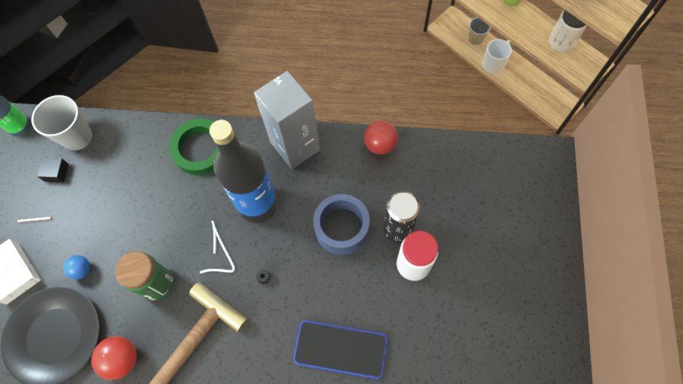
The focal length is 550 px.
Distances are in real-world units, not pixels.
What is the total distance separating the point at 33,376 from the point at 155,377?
8.30 inches

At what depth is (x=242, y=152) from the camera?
819 mm

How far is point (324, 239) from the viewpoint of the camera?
0.958 meters

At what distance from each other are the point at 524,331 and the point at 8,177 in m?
1.004

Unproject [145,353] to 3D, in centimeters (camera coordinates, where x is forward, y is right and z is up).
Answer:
(94.4, -33.6, -27.7)

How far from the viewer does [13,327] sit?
954 mm

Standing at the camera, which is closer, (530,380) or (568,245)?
(530,380)

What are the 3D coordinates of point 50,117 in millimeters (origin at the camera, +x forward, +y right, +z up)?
(1058, -559, 143)

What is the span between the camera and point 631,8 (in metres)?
1.601

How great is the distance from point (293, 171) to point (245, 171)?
23.0 centimetres

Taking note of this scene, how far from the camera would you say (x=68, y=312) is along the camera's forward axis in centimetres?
97.0

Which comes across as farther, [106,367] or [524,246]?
[524,246]

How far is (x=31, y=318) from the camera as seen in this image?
96.5 centimetres

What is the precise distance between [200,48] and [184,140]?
1.259 meters

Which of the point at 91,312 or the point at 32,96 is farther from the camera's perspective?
the point at 32,96

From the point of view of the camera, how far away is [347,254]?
99.7cm

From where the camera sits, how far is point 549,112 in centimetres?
207.9
